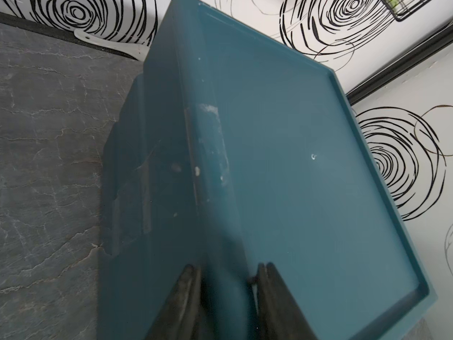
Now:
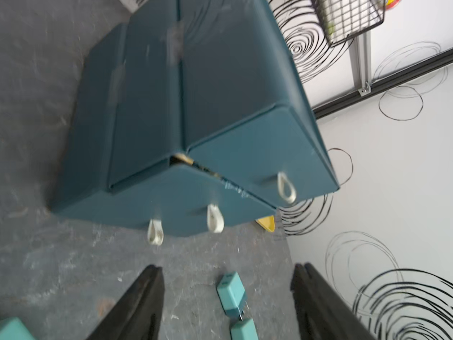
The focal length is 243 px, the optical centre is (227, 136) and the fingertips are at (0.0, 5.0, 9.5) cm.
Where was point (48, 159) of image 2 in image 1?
[88, 297]
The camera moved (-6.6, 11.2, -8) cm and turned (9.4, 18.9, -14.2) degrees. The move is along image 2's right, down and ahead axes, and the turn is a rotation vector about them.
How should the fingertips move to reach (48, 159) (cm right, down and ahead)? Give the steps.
Match in image 1: (88, 297)
Lens distortion: small
Corrected for the turn = (88, 297) rotated by (-9.4, -18.9, 14.2) degrees = (-160, 367)
Shift in x = -160 - 48 = -208 px
Pixels from centre = -160 - 227 = -387 px
Depth = (focal length · move right - pixels from centre · move ahead) / shift = (243 · (-6.6) - (-387) · (-8)) / (-208) = (-1603.8 - 3096) / (-208) = -4699.8 / (-208) = 22.6 cm
Right of the camera = (x - centre x) · depth / focal length = (48 - 227) · 22.6 / 243 = -16.6 cm
Down from the camera = (y - centre y) · depth / focal length = (159 - 136) · 22.6 / 243 = 2.1 cm
Offset = (right, down, depth) - fingertips = (-16.6, 2.1, 22.6) - (0.0, 5.0, 9.5) = (-16.6, -2.9, 13.1) cm
Would closing now pinch that exact spot? no
